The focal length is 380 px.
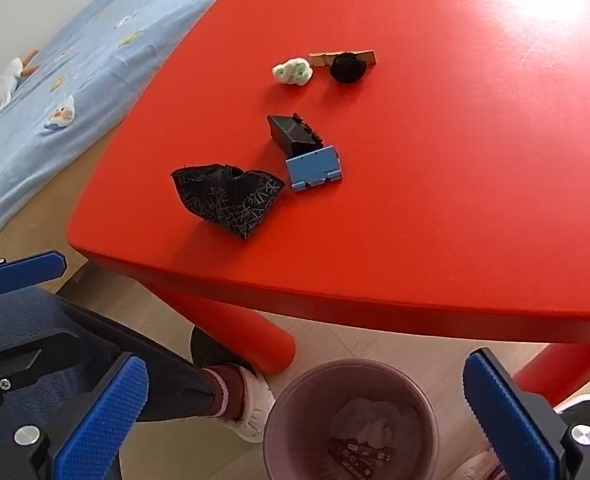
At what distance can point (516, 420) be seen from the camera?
73 mm

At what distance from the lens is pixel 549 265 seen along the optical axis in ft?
0.519

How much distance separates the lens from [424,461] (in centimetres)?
38.2

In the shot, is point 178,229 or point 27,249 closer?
point 178,229

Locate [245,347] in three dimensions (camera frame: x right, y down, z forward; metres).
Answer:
(-0.078, 0.170, 0.583)

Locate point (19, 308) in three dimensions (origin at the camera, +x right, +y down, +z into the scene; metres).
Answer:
(-0.256, 0.062, 0.282)

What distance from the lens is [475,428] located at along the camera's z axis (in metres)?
0.507

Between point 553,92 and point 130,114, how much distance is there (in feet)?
1.370

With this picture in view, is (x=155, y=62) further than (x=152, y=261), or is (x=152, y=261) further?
(x=155, y=62)

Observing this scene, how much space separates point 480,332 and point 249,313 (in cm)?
42.2

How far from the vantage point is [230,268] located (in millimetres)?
230

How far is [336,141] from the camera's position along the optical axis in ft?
0.825

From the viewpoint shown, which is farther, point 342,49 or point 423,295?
point 342,49

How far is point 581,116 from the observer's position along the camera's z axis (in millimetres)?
188

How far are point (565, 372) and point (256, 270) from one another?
320mm

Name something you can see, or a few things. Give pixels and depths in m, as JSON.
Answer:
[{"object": "brown cardboard strip", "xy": [325, 59], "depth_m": 0.297}, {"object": "blue sheet", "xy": [105, 27], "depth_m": 1.012}, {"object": "black box", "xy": [294, 132], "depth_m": 0.249}, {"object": "small blue box", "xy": [314, 169], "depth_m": 0.233}, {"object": "black patterned wrapper", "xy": [229, 197], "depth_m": 0.215}, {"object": "pink bin", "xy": [353, 441], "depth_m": 0.546}]

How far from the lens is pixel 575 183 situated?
171mm

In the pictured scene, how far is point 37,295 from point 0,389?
248mm
